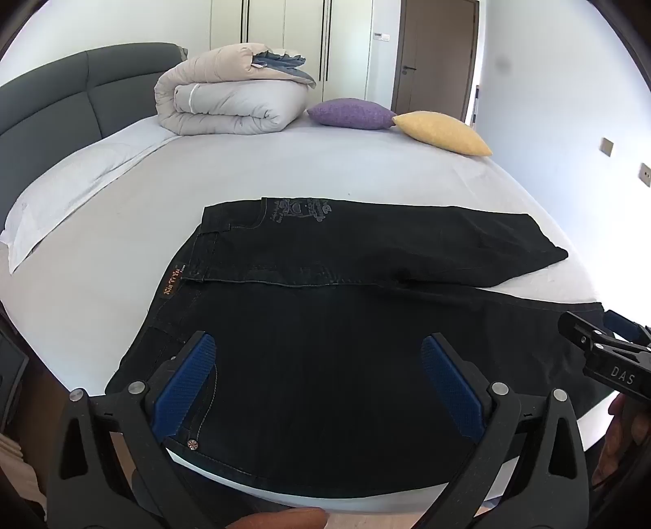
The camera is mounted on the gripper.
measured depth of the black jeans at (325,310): 30.0 centimeters
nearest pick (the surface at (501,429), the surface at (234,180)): the surface at (501,429)
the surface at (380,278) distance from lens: 33.6 centimeters
